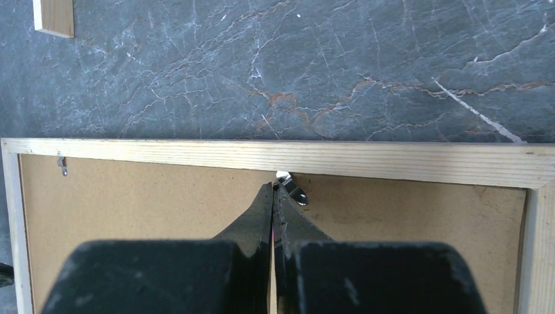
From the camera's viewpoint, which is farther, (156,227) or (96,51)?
(96,51)

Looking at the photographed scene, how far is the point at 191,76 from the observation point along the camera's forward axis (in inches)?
7.44

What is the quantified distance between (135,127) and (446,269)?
232 mm

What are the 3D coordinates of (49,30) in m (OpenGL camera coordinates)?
(-0.187, 0.105, -0.231)

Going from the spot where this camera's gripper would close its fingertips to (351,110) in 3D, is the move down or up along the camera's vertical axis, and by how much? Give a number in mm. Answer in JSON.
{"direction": "up", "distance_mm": 41}

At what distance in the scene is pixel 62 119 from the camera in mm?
268

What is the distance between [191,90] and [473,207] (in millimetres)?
170

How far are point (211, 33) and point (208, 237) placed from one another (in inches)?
5.11

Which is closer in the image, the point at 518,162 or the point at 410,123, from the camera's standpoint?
the point at 518,162

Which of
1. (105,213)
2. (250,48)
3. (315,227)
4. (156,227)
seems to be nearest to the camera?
(315,227)

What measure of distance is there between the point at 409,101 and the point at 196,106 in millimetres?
129

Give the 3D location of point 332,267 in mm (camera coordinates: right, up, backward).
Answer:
(6, -12, -31)

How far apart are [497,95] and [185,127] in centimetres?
17.3

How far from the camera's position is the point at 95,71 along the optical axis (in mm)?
238

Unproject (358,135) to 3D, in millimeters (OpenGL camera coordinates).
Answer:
(41, 12, -142)

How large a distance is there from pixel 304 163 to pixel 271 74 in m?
0.06

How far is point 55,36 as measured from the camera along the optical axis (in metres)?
0.26

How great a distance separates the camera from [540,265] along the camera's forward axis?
0.326 ft

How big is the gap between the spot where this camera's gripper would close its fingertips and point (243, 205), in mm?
26

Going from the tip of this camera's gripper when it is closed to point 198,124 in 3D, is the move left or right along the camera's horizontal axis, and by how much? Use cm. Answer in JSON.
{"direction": "left", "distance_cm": 5.0}

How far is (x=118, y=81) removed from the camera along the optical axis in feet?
0.74

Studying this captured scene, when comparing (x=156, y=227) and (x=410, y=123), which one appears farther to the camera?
(x=156, y=227)

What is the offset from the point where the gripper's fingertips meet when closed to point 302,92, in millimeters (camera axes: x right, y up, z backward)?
(16, 52, -5)

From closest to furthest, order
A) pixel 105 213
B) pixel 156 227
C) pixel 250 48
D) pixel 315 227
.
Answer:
pixel 315 227, pixel 250 48, pixel 156 227, pixel 105 213

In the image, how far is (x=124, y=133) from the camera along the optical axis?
22.7cm

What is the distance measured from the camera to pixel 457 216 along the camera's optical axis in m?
0.12

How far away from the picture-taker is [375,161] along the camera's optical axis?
121mm
